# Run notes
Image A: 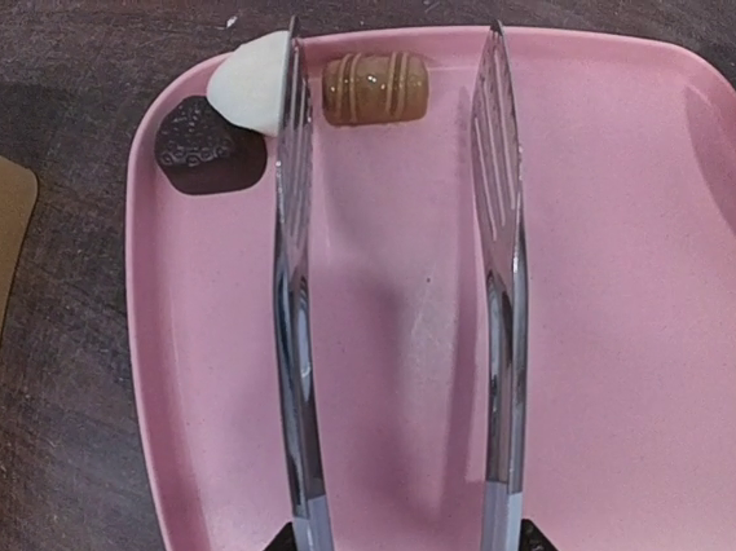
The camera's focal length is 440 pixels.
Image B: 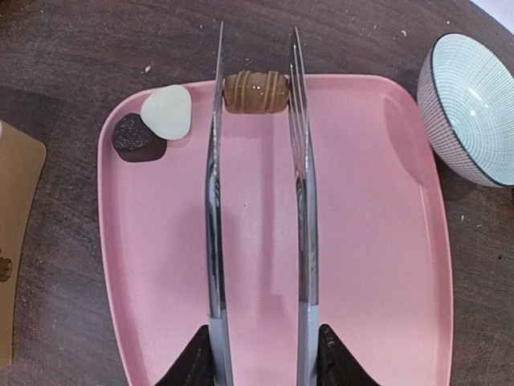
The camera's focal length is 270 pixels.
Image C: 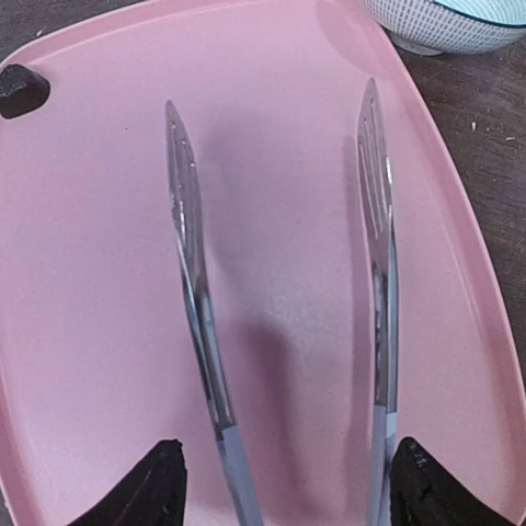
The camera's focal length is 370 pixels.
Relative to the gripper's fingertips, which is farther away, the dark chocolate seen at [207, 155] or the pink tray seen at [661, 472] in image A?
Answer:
dark chocolate
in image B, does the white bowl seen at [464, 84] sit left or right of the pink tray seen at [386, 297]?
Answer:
right
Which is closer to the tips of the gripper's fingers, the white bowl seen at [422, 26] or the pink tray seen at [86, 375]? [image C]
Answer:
pink tray
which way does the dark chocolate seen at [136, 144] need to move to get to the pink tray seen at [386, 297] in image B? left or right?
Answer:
right
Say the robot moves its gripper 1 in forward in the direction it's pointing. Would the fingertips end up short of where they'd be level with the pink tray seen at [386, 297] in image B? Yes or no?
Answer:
yes
